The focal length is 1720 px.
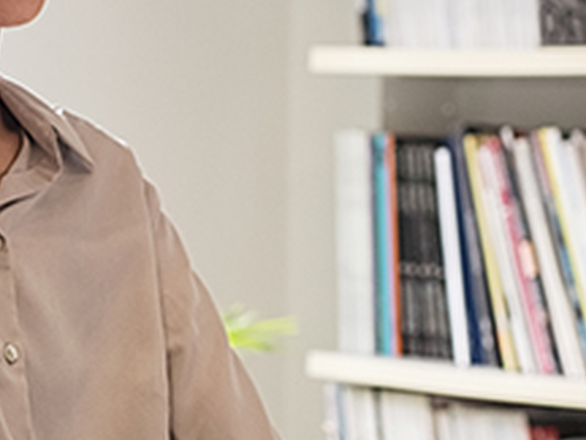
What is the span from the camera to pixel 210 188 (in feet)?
8.10

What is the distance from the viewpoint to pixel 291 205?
255 centimetres

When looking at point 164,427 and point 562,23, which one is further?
point 562,23

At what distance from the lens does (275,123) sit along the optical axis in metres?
2.54

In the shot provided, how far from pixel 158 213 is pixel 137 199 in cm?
4

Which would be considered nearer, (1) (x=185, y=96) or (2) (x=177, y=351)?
(2) (x=177, y=351)

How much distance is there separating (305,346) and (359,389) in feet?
0.71

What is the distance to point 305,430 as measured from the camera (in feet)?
8.30

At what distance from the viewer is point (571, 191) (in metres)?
2.19

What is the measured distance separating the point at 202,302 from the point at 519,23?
0.93 m

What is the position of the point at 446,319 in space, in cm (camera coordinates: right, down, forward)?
(20, 13, 228)

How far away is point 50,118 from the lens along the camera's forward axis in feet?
4.60

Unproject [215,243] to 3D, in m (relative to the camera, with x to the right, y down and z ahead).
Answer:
(-0.11, 0.03, 2.48)

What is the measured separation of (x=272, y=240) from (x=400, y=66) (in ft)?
1.32

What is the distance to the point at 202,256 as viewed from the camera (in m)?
2.48

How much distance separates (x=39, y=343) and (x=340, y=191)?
1.08 metres

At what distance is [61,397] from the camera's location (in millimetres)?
1318

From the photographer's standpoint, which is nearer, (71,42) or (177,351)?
(177,351)

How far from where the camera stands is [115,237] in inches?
55.3

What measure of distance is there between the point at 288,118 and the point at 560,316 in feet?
1.84

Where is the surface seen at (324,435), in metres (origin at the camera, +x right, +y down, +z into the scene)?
(0.04, 0.31, 2.51)
